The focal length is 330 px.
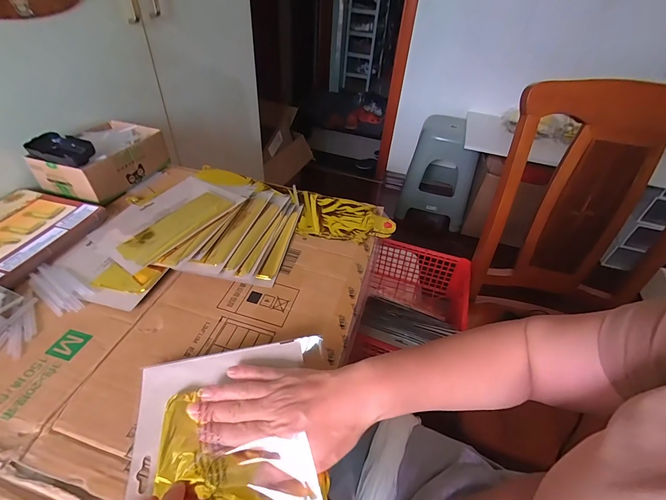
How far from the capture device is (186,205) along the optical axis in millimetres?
526

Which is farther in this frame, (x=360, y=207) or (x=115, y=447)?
(x=360, y=207)

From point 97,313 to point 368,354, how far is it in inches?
20.47

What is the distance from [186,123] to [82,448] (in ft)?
4.44

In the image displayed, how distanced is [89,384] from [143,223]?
0.25 meters

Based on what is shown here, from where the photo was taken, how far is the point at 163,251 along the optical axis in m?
0.45

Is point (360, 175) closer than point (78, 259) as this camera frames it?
No

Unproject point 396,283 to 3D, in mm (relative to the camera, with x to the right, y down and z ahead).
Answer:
(198, 105, 1025)

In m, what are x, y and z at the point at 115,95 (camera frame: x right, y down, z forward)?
(-0.488, -0.347, 0.738)

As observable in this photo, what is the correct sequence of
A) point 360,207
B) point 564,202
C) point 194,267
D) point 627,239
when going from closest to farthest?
point 194,267 < point 360,207 < point 564,202 < point 627,239

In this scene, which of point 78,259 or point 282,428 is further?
point 78,259

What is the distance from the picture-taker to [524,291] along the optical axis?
944 mm

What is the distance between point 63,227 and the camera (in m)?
0.49

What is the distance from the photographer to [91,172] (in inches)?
21.00

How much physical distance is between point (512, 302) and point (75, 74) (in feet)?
4.02

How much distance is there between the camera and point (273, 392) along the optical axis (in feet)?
1.01

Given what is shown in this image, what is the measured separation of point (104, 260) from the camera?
0.46m

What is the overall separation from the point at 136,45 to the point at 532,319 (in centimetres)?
89.1

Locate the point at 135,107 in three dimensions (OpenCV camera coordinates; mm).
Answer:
(-462, -334, 768)

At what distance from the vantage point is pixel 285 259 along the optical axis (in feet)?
1.63

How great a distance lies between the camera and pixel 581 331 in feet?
0.97

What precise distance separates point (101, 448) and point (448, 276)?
34.72 inches

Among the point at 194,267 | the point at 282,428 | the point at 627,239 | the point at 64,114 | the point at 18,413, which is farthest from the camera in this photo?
the point at 627,239
